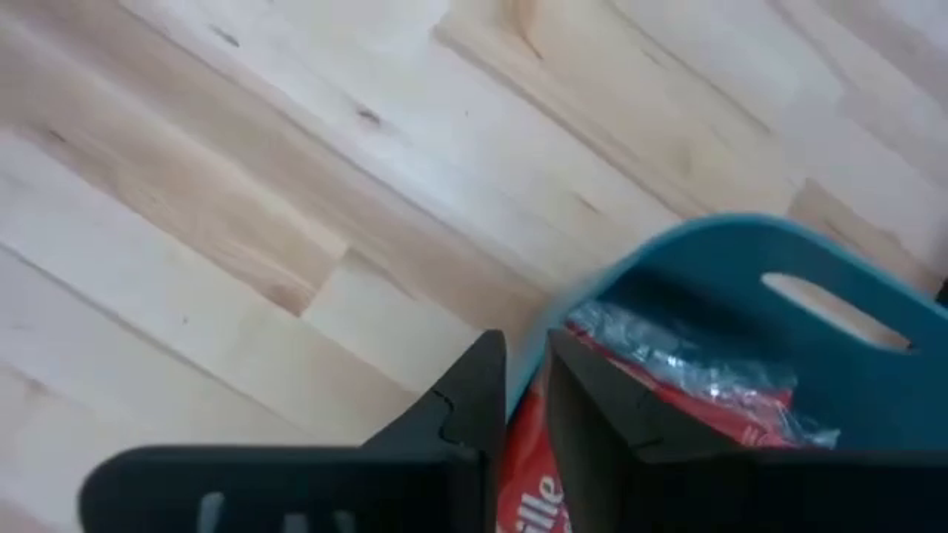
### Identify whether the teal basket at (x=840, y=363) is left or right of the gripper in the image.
Pretty sure it's right.

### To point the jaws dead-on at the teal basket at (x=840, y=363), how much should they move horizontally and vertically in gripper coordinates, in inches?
It's 5.5 inches to the right and 1.9 inches down.

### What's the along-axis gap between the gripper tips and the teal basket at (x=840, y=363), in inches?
2.9 inches ahead.

